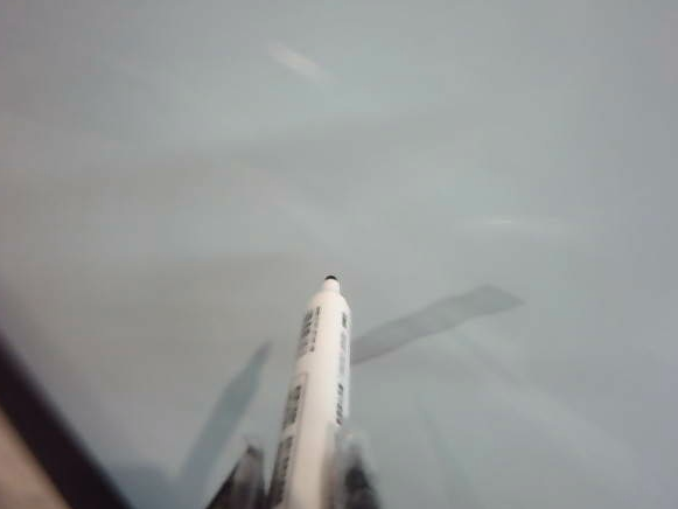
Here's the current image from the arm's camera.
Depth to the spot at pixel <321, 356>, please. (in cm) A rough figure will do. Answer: The z-distance from the camera to the spot at pixel <321, 356> is 14 centimeters.
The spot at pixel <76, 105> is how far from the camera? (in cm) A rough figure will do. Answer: The spot at pixel <76, 105> appears at a camera distance of 42 centimeters.
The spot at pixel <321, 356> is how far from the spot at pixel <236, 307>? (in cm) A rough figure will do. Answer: Taking depth into account, the spot at pixel <236, 307> and the spot at pixel <321, 356> are 24 centimeters apart.
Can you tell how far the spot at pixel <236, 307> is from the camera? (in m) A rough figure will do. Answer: The spot at pixel <236, 307> is at a depth of 0.37 meters.
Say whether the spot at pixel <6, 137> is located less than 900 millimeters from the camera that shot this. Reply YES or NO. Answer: YES.
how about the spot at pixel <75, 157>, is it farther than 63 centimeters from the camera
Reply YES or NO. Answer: NO.
